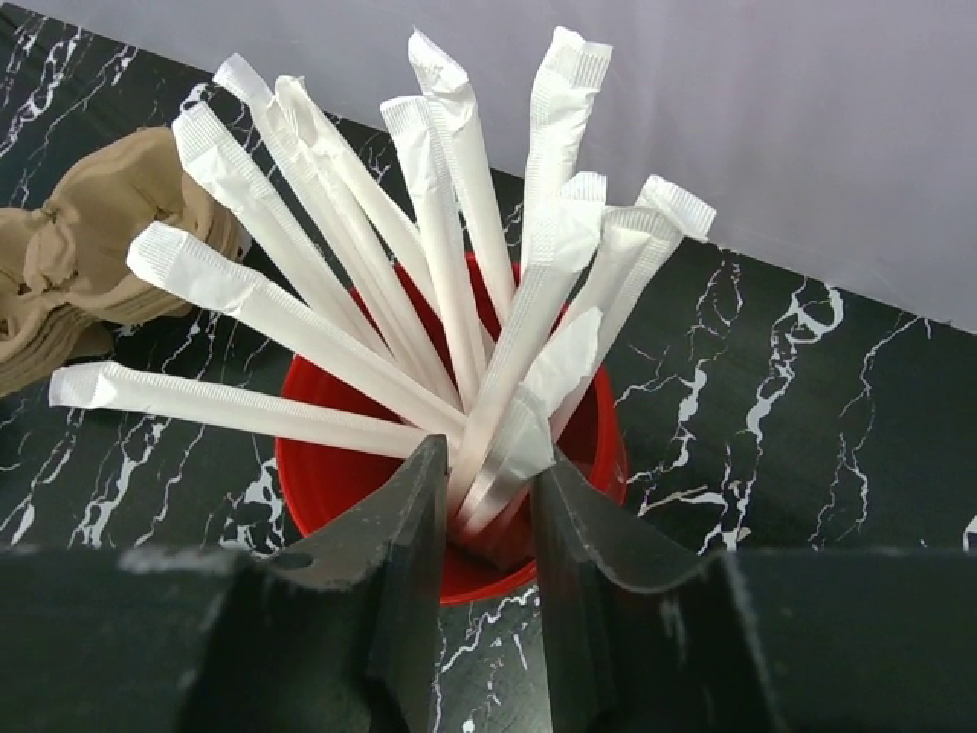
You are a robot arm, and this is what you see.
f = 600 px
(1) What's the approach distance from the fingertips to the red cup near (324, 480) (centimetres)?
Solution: Approx. 2.4 cm.
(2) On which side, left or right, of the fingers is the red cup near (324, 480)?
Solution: Left, I think.
